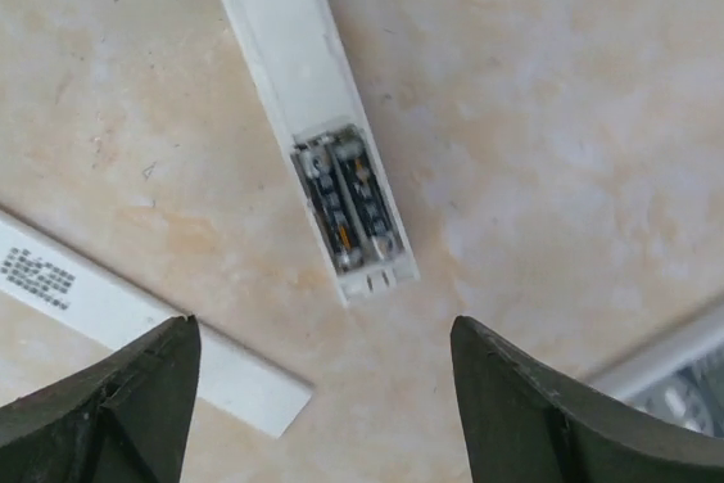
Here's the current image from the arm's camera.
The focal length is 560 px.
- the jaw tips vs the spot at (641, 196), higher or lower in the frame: lower
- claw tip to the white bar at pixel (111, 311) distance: 11 centimetres
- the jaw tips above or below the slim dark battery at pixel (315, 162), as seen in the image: below
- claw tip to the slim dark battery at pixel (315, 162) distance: 6 centimetres
